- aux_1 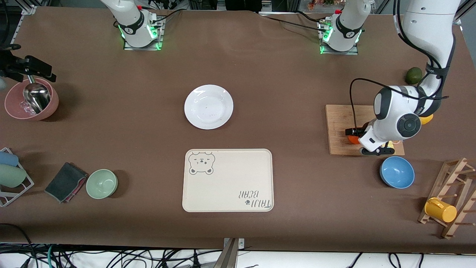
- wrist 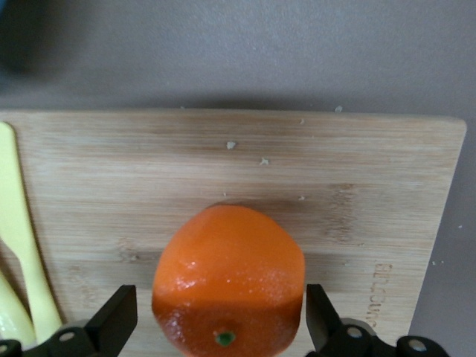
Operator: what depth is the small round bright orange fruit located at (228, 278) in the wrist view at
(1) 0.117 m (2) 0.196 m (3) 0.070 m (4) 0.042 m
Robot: 1
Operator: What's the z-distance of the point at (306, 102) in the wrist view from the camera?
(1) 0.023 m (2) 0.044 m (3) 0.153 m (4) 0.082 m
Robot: 3
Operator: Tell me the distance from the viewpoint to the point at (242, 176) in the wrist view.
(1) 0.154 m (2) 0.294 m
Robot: 1
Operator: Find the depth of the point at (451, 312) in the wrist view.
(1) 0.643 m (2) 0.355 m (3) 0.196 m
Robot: 3
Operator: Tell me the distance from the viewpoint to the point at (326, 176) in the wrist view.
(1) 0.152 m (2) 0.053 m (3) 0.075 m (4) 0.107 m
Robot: 1
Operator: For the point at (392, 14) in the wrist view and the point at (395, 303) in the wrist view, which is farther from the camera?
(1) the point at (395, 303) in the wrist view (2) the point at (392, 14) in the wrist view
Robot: 1
